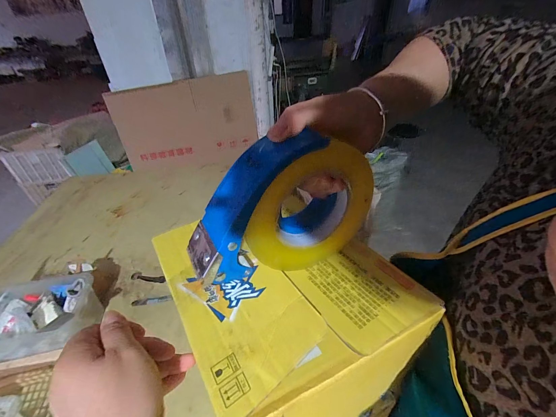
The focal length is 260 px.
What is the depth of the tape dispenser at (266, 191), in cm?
25.0
